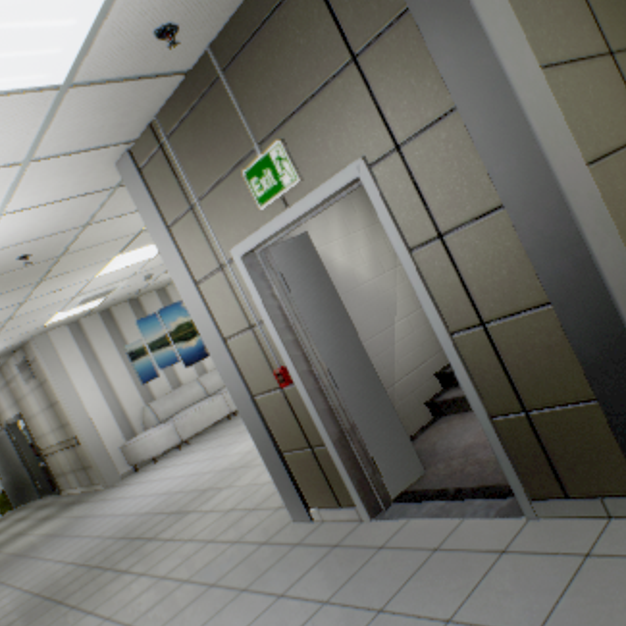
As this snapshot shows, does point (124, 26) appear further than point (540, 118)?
Yes

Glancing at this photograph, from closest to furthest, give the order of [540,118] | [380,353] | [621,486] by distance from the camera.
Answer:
1. [540,118]
2. [621,486]
3. [380,353]

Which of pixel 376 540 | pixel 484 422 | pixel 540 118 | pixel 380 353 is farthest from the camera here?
pixel 380 353

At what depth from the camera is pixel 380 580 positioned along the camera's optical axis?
357cm

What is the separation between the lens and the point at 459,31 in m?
2.54

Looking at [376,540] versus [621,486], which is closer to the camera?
[621,486]

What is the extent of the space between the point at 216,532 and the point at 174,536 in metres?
0.88

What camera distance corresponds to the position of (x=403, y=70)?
2.86 meters

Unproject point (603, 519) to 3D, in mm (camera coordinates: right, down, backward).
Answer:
(1447, 1018, -2953)

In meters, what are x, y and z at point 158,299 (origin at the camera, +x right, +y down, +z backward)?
(-3.38, -0.34, -14.40)

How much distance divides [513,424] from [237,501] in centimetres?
433

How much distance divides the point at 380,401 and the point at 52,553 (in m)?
6.59

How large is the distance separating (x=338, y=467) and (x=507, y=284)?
2.16 meters

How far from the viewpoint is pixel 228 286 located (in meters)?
4.70

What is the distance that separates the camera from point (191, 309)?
517 centimetres

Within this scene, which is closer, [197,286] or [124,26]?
[124,26]

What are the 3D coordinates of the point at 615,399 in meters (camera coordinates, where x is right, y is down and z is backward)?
(1.37, 0.39, -2.66)

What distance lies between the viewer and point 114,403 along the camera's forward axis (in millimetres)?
13335

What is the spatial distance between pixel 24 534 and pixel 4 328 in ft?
14.4

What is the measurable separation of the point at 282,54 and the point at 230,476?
6.05 meters

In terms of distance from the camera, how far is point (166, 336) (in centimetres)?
1426

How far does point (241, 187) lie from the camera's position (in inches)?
162

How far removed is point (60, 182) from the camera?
505 cm
